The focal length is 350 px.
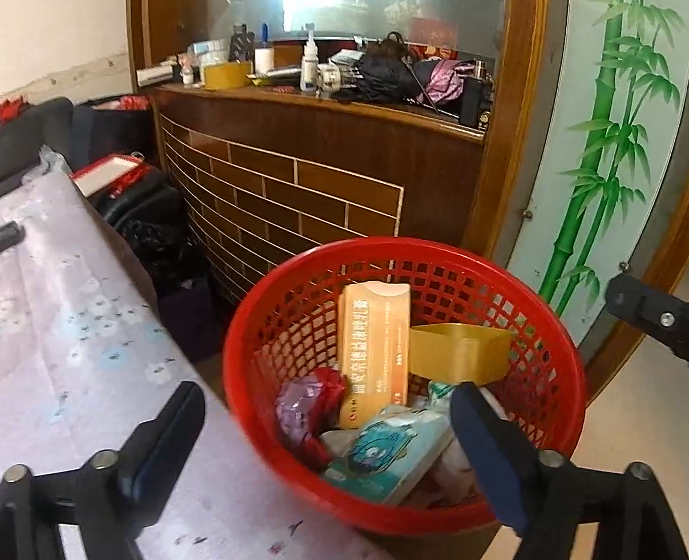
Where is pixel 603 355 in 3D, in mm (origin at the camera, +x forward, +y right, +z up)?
(379, 359, -101)

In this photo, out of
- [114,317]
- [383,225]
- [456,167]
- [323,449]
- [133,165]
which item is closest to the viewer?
[323,449]

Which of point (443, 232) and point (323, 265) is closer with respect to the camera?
point (323, 265)

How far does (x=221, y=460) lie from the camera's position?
0.526 feet

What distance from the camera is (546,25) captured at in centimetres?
26.9

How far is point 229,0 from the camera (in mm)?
729

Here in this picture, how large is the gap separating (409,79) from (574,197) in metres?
0.31

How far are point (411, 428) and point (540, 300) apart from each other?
0.414 feet

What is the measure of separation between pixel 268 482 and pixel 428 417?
98 mm

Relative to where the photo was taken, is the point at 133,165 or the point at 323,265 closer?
the point at 323,265

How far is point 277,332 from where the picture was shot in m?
0.23

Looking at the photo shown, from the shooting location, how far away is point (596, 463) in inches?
31.21

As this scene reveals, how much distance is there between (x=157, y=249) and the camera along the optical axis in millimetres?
887

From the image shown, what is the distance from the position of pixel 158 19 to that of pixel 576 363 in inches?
56.68

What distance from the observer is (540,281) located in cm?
55.8

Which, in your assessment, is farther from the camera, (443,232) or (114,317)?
(443,232)

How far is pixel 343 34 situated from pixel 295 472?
2.403ft

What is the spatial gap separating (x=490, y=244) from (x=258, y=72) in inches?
23.87

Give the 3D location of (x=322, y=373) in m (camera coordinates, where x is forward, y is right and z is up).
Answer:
(0.229, -0.014, -0.062)

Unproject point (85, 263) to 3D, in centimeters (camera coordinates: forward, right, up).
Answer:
(28.1, -25.7, 1.9)

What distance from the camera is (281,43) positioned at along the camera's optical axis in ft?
2.17

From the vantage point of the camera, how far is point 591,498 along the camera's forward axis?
54mm

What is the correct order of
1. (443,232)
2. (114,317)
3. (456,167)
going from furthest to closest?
(443,232)
(456,167)
(114,317)
